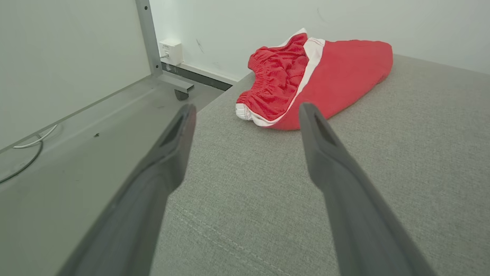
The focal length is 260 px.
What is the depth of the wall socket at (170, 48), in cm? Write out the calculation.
True span ≈ 10.9 cm
Endpoints: (169, 38), (172, 65)
Span in pixels = √((172 − 169)² + (65 − 38)²) = 27 px
Distance = focal length × true span ÷ span in pixels = 260 × 10.9 ÷ 27 = 105.0 cm
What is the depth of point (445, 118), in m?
0.311
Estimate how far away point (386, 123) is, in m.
0.309
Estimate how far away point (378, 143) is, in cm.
28.6
